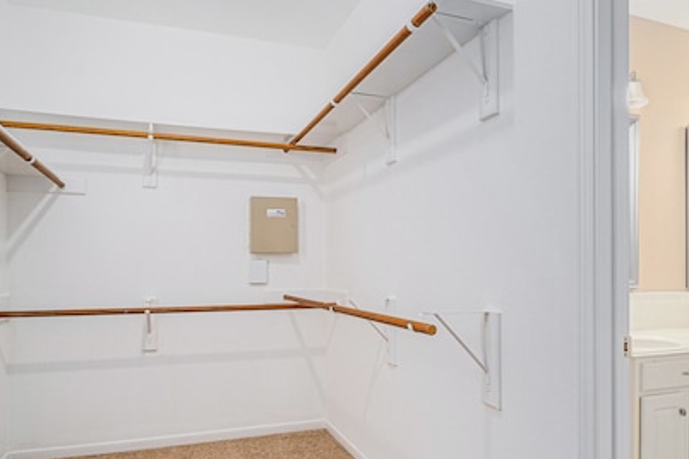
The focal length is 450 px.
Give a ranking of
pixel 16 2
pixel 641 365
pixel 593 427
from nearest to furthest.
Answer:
1. pixel 593 427
2. pixel 641 365
3. pixel 16 2

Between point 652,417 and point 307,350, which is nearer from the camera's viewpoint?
point 652,417

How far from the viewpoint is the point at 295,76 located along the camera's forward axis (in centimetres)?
304

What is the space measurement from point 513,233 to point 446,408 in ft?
2.46

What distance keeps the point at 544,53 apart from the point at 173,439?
2.74 meters

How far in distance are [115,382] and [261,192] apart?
59.1 inches

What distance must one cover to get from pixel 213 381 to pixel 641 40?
10.7ft

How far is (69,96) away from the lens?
252 cm

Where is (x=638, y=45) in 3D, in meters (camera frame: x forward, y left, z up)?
(2.83, -1.66, 1.03)

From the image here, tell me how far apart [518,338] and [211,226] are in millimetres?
2028

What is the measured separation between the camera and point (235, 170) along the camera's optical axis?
2.93 metres

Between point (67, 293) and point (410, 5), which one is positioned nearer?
point (410, 5)

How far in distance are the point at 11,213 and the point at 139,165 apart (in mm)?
766

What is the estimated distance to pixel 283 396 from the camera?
9.56ft

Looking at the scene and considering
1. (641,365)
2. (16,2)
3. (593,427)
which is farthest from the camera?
(16,2)

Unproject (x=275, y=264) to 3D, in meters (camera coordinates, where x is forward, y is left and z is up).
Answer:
(2.98, 0.48, -0.24)

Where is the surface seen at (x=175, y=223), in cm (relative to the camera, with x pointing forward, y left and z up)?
(277, 108, 3)

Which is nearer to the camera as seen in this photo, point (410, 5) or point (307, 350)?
point (410, 5)

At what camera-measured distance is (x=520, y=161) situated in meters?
1.46

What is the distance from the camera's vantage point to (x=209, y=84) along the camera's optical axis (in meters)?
2.83

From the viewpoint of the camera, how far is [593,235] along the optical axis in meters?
1.22

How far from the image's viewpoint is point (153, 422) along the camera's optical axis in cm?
261

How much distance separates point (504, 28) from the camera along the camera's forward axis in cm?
156
